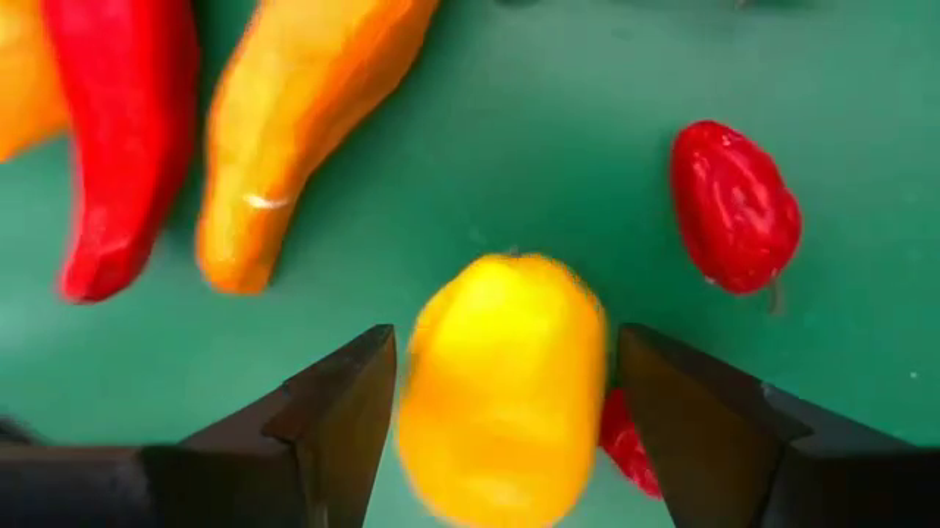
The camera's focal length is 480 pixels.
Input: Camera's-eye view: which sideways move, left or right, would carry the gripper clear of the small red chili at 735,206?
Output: left
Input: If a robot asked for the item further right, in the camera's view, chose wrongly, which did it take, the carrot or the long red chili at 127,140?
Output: the long red chili
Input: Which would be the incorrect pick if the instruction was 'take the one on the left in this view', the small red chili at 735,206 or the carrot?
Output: the small red chili
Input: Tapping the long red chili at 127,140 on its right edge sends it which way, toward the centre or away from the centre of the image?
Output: away from the centre
